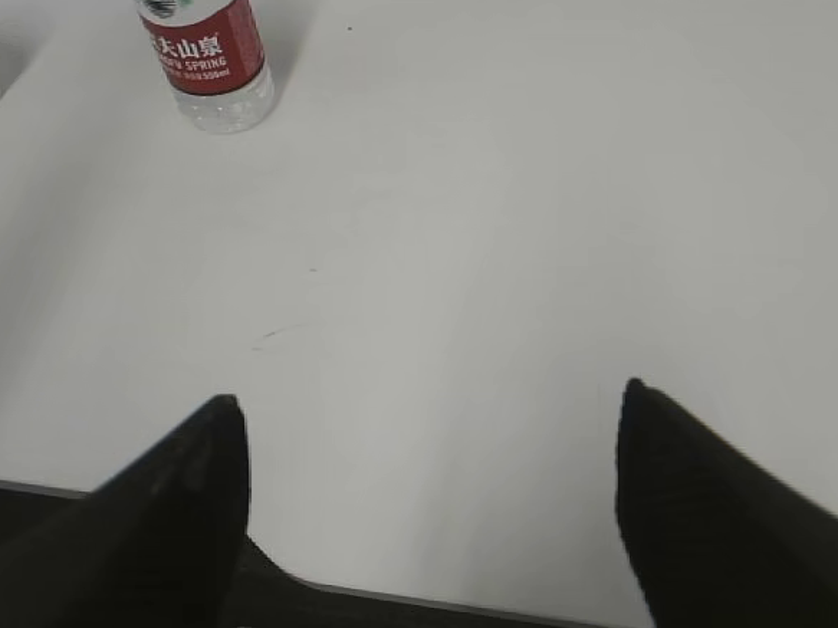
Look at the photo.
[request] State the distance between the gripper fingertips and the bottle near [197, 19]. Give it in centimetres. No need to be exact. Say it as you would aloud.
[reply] Thirty-four centimetres.
